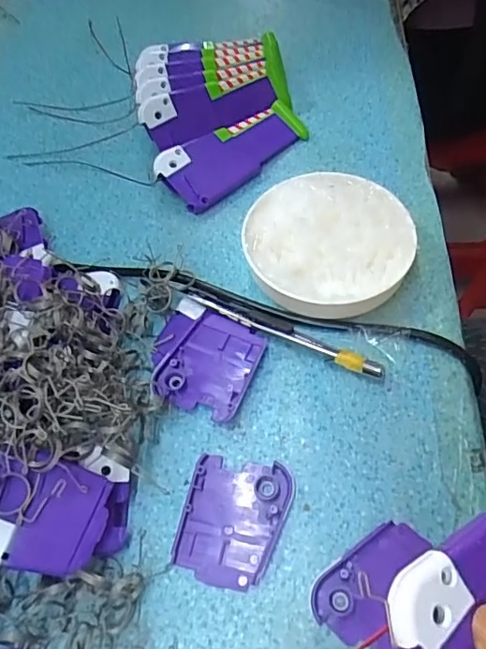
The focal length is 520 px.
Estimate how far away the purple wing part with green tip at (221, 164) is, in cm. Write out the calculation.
Opposite edges: (170, 189), (289, 109)
Real span parallel to the image plane ≈ 11.1 cm
Span in pixels = √((289 - 170)² + (189 - 109)²) = 143 px
Depth = focal length · real span / span in pixels = 520 · 11.1 / 143 = 40.4 cm
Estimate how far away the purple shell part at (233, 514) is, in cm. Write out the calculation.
Opposite edges: (249, 464), (214, 586)
Real span parallel to the image plane ≈ 6.6 cm
Span in pixels = √((249 - 214)² + (586 - 464)²) = 127 px
Depth = focal length · real span / span in pixels = 520 · 6.6 / 127 = 27.0 cm
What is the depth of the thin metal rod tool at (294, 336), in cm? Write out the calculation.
Opposite edges: (191, 294), (383, 378)
Real span parallel to the image plane ≈ 12.7 cm
Span in pixels = √((383 - 191)² + (378 - 294)²) = 210 px
Depth = focal length · real span / span in pixels = 520 · 12.7 / 210 = 31.4 cm
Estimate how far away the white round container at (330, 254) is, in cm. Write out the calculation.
Opposite edges: (241, 245), (418, 245)
Real span parallel to the image plane ≈ 11.5 cm
Span in pixels = 418 - 241 = 177 px
Depth = focal length · real span / span in pixels = 520 · 11.5 / 177 = 33.8 cm
